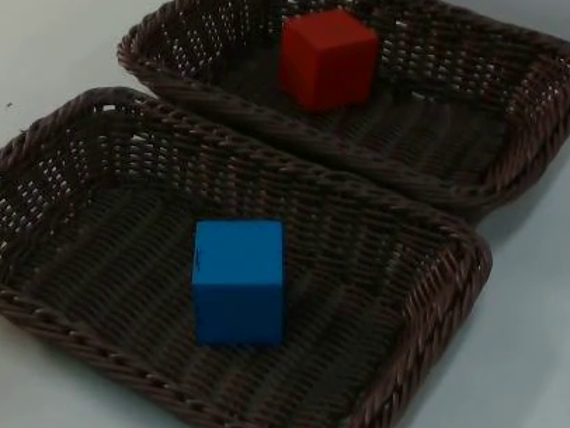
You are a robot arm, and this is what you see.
- the blue cube estimated length: 7.1 cm
